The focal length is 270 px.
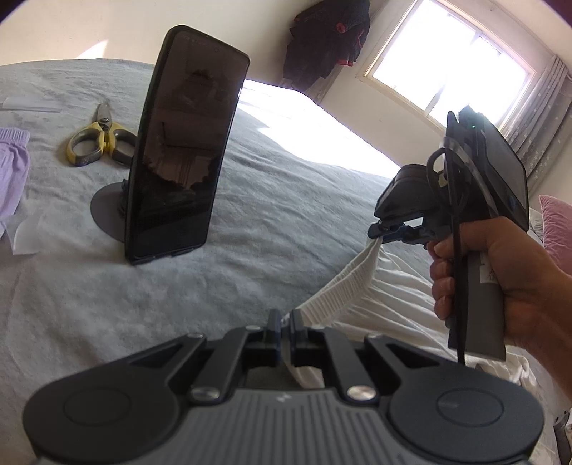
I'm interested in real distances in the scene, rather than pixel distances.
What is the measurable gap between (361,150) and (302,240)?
0.901 m

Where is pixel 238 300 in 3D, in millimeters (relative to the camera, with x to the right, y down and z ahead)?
(-32, 34, 186)

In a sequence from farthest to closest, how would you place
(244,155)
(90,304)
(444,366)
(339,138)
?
(339,138) > (244,155) > (90,304) > (444,366)

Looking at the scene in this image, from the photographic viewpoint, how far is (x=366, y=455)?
3.9cm

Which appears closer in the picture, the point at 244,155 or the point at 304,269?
the point at 304,269

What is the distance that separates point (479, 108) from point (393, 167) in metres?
1.815

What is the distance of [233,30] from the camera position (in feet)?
4.359

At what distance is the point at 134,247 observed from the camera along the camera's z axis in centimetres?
16.1

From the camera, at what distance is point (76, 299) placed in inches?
4.63

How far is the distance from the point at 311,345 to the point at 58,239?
0.175m

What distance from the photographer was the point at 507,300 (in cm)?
11.9

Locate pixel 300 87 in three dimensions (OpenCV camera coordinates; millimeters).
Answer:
(147, -1423, 1982)

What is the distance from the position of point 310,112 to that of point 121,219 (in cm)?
116.4

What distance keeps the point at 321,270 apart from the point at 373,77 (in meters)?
2.645

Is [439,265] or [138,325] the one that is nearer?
[138,325]

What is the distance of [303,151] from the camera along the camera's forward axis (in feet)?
1.804

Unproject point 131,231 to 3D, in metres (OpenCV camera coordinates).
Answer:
(-0.101, -0.014, 0.156)

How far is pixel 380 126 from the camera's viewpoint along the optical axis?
7.203ft

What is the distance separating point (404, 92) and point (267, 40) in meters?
1.368

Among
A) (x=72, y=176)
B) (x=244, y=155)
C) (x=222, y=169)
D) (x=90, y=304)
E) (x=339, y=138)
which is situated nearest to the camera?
(x=90, y=304)

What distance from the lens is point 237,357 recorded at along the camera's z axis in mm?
78

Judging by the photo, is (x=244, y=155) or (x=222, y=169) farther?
(x=244, y=155)

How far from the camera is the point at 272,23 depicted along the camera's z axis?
1.500 metres
